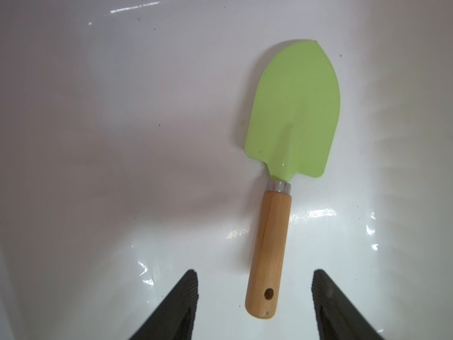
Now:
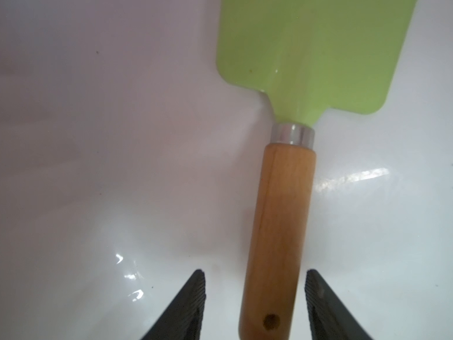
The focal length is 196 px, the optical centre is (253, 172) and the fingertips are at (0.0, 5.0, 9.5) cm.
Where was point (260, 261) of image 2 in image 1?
[262, 257]
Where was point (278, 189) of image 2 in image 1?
[273, 216]
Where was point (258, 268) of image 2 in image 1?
[261, 261]
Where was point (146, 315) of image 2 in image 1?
[151, 295]
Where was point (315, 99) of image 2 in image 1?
[291, 167]
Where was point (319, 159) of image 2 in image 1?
[292, 201]
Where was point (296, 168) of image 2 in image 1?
[283, 205]
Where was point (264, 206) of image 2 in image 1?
[265, 225]
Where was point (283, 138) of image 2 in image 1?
[274, 188]
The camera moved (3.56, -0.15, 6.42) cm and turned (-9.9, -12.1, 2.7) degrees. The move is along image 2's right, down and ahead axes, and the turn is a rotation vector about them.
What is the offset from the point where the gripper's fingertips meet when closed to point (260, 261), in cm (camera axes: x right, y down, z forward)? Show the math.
Match in image 1: (262, 257)
Lens distortion: small
With the camera's turn undone = (262, 257) rotated by (9.9, 12.1, -2.7) degrees = (306, 220)
Parallax in x = 306 − 260 = 46 px
Pixels from centre = 306 − 253 = 53 px
Depth = (focal length × move right − pixels from centre × move ahead) / parallax = (196 × 3.56 − 53 × 6.42) / 46 = (697.76 − 340.26) / 46 = 357.5 / 46 = 7.8 cm
Right of the camera ≈ 0.2 cm
Down from the camera ≈ 3.3 cm
From the fingertips = (right, down, depth) − fingertips = (0.2, 3.3, 7.8) − (0.0, 5.0, 9.5) = (0.2, -1.7, -1.7) cm
Between the fingers? no
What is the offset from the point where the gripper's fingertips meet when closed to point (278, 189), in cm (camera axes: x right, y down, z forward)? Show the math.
Match in image 1: (273, 216)
Lens distortion: small
With the camera's turn undone = (273, 216) rotated by (9.9, 12.1, -2.7) degrees = (317, 181)
Parallax in x = 317 − 278 = 39 px
Pixels from centre = 317 − 253 = 64 px
Depth = (focal length × move right − pixels from centre × move ahead) / parallax = (196 × 3.56 − 64 × 6.42) / 39 = (697.76 − 410.88) / 39 = 286.88 / 39 = 7.4 cm
Right of the camera = (x − centre x) × depth / focal length = (278 − 253) × 7.4 / 196 = 0.9 cm
Down from the camera = (y − centre y) × depth / focal length = (189 − 172) × 7.4 / 196 = 0.6 cm
From the fingertips = (right, down, depth) − fingertips = (0.9, 0.6, 7.4) − (0.0, 5.0, 9.5) = (0.9, -4.4, -2.1) cm
Between the fingers? no
